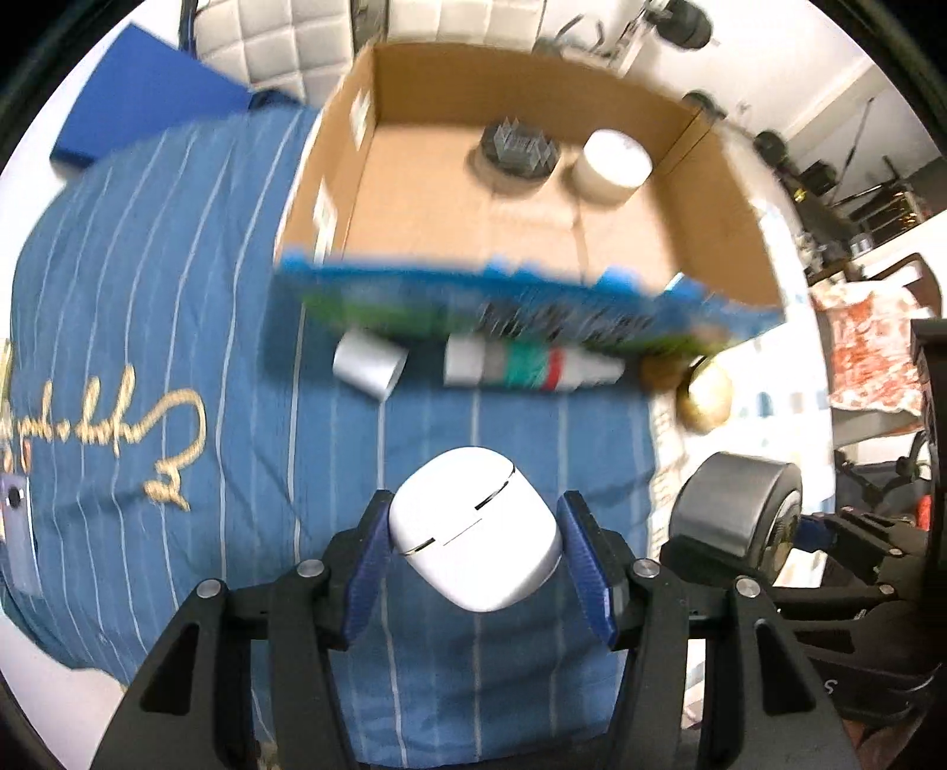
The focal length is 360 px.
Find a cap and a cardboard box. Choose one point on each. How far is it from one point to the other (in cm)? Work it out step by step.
Cap: pixel (370, 362), depth ~ 25.1 cm
Cardboard box: pixel (717, 237), depth ~ 25.4 cm
Offset in the image plane ~ 31.9 cm
Depth offset = 25.4 - 25.1 = 0.3 cm
Distance = sqrt(offset in the image plane**2 + depth offset**2) = sqrt(31.9**2 + 0.3**2) = 31.9 cm
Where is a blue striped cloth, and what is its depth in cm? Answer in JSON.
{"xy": [196, 332], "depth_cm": 25.0}
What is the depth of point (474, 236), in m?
0.299
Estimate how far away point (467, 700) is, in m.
0.239
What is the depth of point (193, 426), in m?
0.241
